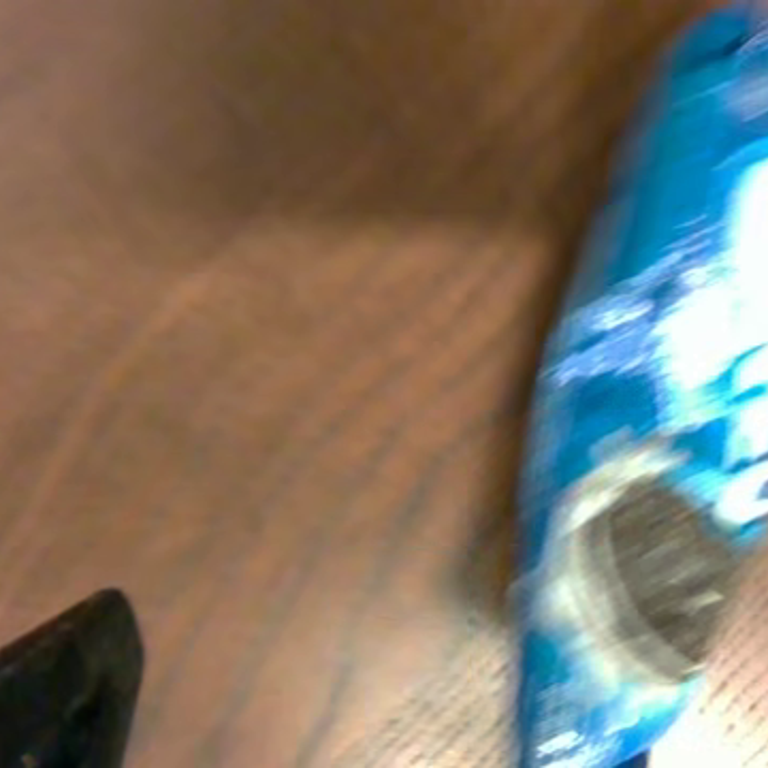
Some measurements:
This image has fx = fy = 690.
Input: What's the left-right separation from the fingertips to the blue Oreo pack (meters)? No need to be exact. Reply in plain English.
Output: The left/right displacement of the blue Oreo pack relative to the tool tip is 0.05 meters to the right.
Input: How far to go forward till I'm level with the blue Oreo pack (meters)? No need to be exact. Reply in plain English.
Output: Ignoring sideways offset, the blue Oreo pack is ahead of the fingertips along the gripper's axis by 0.07 meters.
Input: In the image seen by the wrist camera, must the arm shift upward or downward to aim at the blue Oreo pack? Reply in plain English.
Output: For the jaws to point directly at the blue Oreo pack, the camera frame direction is up.
